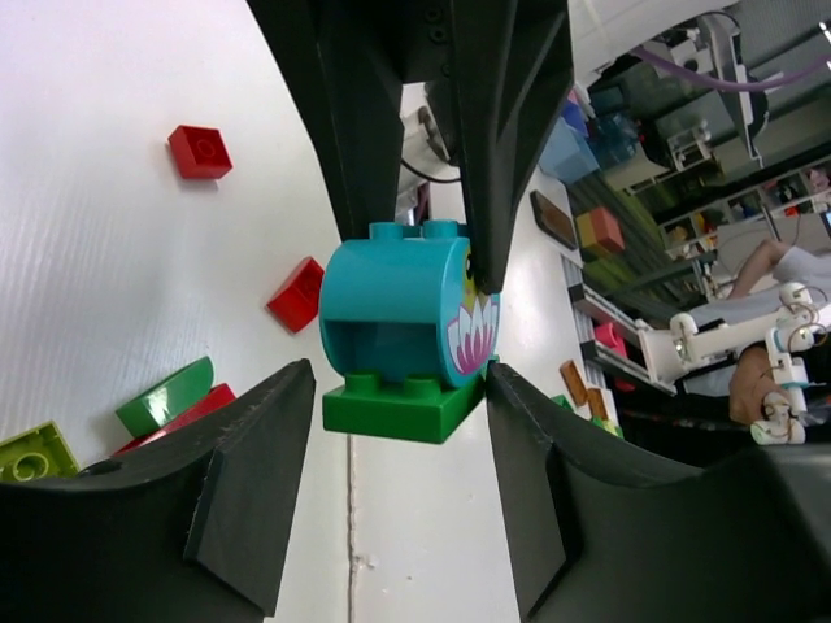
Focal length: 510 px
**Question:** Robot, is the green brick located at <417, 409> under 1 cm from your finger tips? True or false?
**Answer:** False

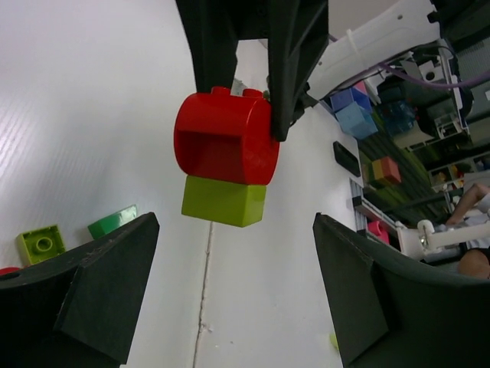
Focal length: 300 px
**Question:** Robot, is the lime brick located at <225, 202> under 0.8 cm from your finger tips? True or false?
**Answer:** False

